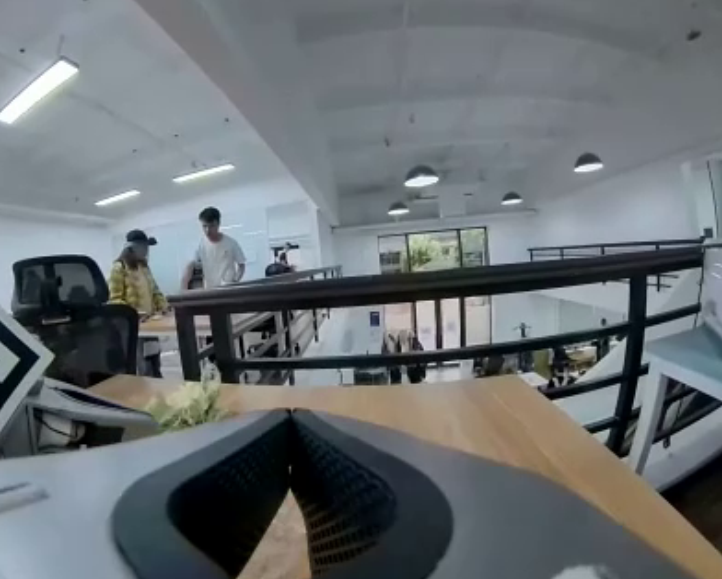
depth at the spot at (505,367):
6300 millimetres
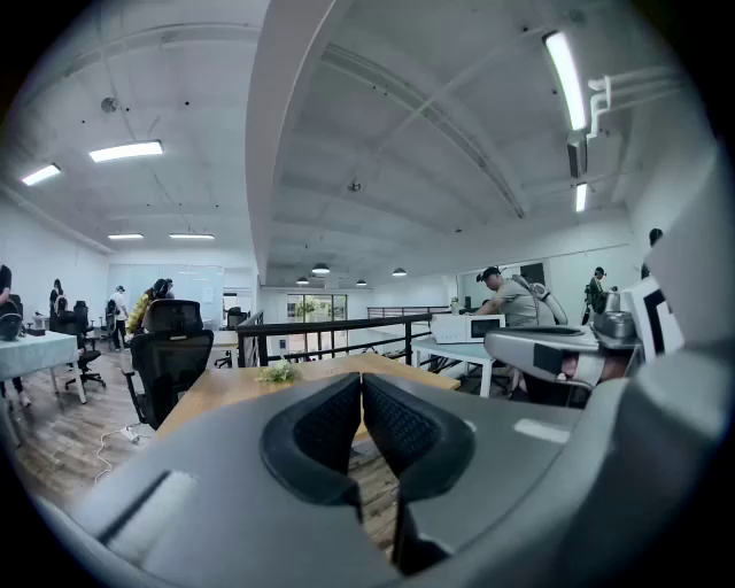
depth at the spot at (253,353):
2079 millimetres
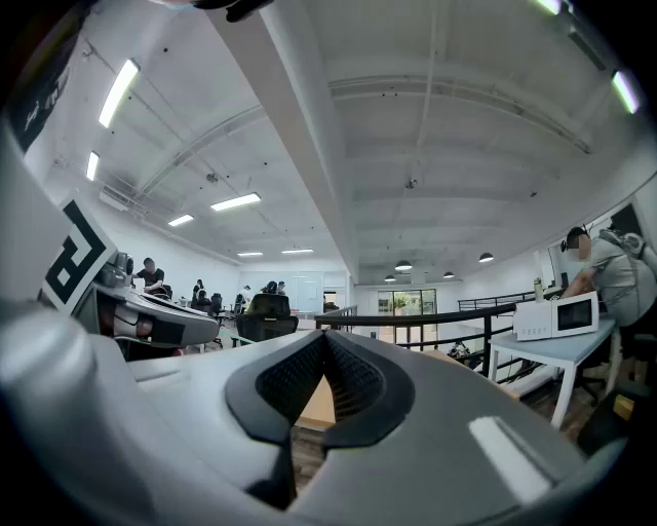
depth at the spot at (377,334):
7398 millimetres
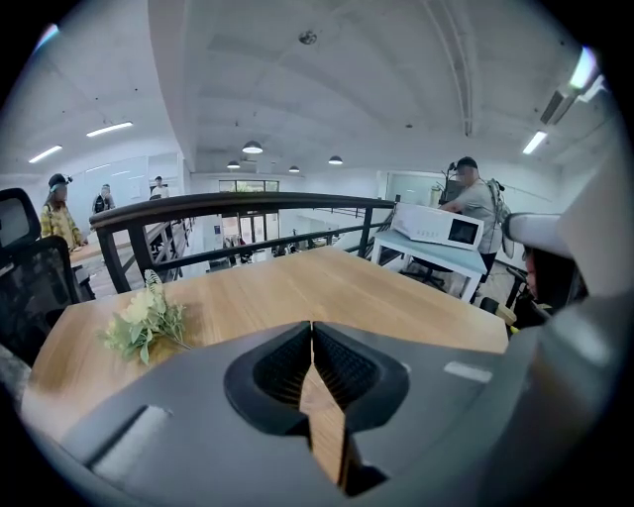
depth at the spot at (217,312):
305 millimetres
